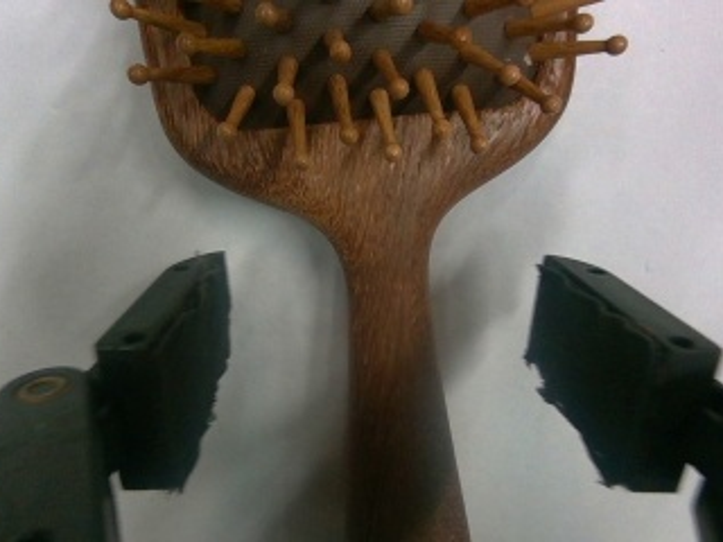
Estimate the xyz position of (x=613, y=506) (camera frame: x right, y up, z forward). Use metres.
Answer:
(0.067, -0.063, 0.134)

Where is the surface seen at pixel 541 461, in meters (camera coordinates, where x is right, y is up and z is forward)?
(0.046, -0.049, 0.129)

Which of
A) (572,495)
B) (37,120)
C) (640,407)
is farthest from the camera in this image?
(572,495)

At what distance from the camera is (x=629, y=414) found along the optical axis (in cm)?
7.2

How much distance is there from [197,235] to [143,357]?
0.170 feet

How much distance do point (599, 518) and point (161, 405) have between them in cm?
12.5

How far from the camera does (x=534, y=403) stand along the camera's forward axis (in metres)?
0.13

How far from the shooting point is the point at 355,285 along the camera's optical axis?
0.10m

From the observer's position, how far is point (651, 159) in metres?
0.12

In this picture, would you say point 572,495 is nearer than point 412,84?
No

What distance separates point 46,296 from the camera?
106 millimetres

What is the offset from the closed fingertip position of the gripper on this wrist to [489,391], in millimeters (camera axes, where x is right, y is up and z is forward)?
(28, -23, 10)

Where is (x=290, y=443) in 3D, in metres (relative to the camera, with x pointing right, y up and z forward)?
(-0.018, -0.042, 0.119)

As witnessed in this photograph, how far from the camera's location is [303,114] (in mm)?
76

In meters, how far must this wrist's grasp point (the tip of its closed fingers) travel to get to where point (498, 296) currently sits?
0.03

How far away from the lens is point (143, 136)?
0.10 m

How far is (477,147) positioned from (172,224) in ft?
0.22

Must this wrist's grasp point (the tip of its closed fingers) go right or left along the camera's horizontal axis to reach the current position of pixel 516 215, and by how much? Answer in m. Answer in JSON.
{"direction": "right", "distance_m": 0.032}

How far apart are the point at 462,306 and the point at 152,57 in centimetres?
8.3

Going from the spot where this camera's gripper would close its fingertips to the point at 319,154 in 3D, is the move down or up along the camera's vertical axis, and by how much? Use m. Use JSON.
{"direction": "up", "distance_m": 0.027}

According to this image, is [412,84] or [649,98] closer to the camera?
[412,84]

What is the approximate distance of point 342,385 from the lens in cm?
11.8

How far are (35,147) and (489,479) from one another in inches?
5.24

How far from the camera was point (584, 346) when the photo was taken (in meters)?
0.08

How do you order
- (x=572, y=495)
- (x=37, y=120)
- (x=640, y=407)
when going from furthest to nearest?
(x=572, y=495), (x=37, y=120), (x=640, y=407)

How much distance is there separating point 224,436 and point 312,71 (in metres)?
0.09

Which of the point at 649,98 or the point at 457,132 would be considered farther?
the point at 649,98
